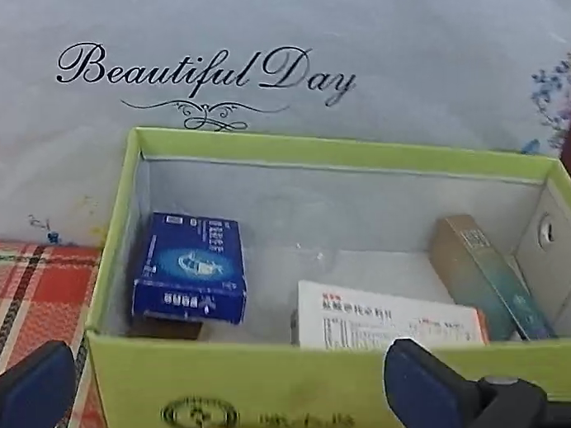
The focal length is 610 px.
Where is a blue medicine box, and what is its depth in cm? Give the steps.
Location: (193, 272)
Opposite edges: (140, 263), (243, 272)
Size in pixels = √((243 - 140)² + (272 - 263)²) = 103 px
Actual size ≈ 5.5 cm
Distance = focal length × actual size / size in pixels = 610 × 5.5 / 103 = 32.6 cm
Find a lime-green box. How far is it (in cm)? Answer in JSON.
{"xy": [340, 212], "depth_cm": 39.1}
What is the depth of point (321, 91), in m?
0.350
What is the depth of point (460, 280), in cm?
36.9
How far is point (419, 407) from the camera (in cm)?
11.9
